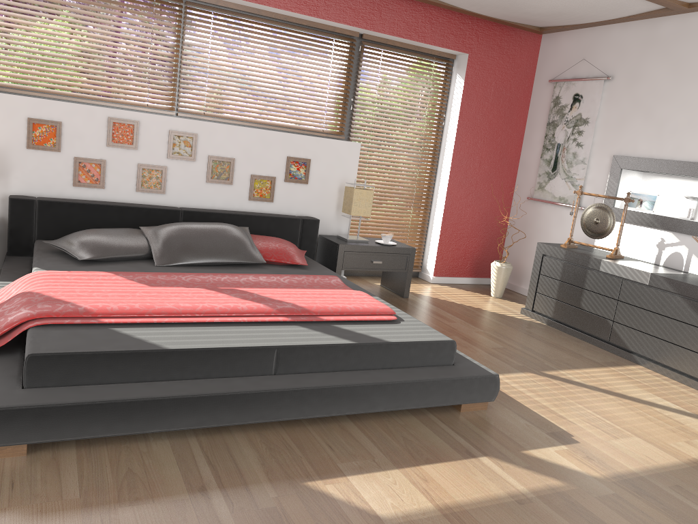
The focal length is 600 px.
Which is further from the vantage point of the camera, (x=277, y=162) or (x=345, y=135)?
(x=345, y=135)

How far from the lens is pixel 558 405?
3104 millimetres

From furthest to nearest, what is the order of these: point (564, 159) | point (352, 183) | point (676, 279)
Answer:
point (564, 159) > point (352, 183) > point (676, 279)

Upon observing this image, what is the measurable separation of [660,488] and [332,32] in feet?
13.3

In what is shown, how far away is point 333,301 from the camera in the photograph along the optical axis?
10.3 feet

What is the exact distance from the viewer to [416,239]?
5.78 m

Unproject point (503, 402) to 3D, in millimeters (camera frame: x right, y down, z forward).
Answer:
(780, 707, 3053)

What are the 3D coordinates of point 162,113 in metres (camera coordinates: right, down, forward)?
(-1.40, -1.11, 4.53)

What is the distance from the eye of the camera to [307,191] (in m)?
4.89

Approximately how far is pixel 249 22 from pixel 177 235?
6.32ft

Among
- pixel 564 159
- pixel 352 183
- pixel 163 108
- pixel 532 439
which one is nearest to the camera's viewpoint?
pixel 532 439

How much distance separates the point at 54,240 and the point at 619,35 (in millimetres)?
4506

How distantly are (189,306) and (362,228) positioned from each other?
2.95 meters

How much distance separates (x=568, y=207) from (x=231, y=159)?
9.65 feet

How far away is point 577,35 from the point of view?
209 inches

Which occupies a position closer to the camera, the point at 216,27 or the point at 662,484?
the point at 662,484

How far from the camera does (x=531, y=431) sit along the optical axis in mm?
2751

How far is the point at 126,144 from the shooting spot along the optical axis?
420 cm

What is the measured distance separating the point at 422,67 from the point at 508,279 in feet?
7.20

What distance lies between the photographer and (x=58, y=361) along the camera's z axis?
2136mm

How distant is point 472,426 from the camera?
2.72 m

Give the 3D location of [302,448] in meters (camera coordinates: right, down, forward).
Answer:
(-0.18, 0.72, 2.32)

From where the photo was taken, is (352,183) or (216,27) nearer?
(216,27)
